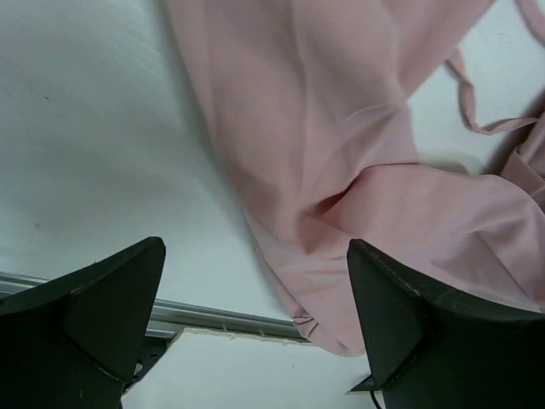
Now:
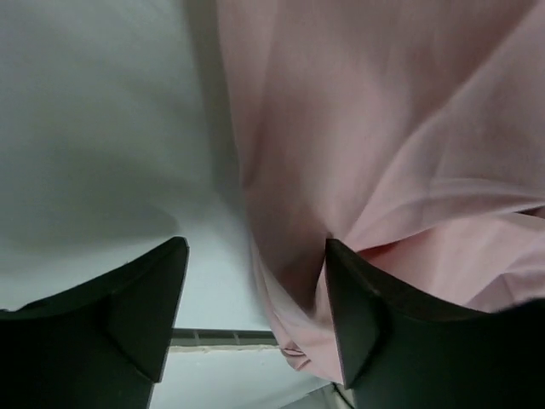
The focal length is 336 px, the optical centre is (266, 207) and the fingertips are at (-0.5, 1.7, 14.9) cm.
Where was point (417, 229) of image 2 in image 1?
[352, 174]
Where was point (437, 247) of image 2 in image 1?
[377, 192]
